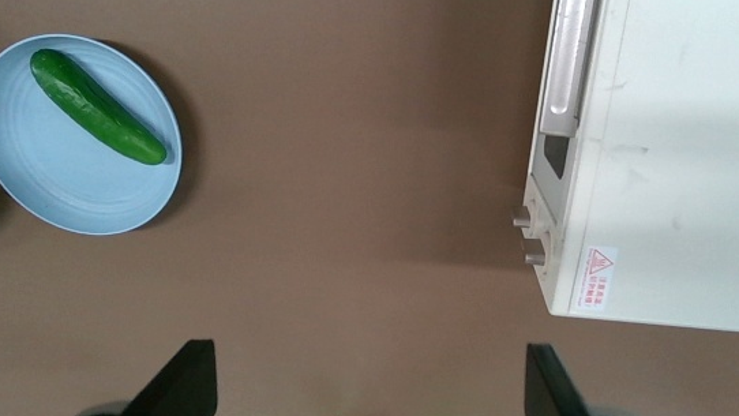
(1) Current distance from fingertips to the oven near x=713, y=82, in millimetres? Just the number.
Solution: 305
